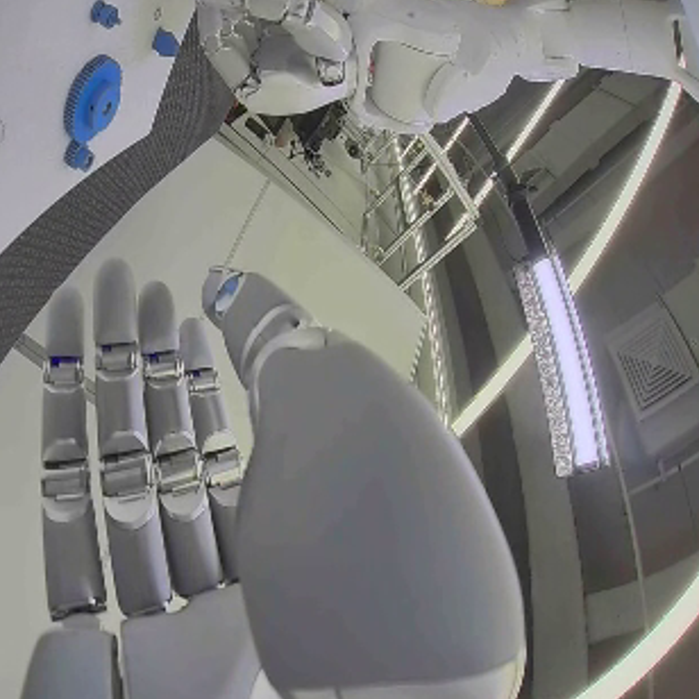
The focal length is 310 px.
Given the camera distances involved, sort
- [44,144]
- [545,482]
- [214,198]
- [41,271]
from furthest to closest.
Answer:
[545,482]
[214,198]
[41,271]
[44,144]

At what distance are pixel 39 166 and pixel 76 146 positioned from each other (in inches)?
1.47

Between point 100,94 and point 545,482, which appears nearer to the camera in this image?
point 100,94

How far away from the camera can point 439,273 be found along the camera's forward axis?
3.253 metres

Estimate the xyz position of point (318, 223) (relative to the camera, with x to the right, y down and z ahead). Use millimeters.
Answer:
(-124, -451, 1346)

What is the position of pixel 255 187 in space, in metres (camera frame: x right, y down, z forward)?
(-0.423, -0.636, 1.373)

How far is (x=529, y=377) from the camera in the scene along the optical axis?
2333 mm

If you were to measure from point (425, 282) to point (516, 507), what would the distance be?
1.756 meters

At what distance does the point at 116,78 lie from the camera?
0.576ft

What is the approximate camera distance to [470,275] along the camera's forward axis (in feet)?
9.849

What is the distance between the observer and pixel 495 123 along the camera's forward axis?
3418 millimetres

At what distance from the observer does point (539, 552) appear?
1947 mm

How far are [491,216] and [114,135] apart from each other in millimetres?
3383

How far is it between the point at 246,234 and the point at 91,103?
1.218 m

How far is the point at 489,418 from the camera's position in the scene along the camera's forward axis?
2547 mm

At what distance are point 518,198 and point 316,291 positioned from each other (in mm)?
855

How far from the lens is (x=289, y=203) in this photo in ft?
4.409

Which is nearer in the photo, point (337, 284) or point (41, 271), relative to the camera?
point (41, 271)

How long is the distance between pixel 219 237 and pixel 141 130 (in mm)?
1043

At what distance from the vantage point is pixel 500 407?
8.188 feet

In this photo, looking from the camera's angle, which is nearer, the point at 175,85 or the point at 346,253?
the point at 175,85

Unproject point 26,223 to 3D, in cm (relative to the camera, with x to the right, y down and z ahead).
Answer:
(-27.0, -10.4, 16.3)

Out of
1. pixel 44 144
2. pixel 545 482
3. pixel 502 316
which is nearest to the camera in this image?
pixel 44 144
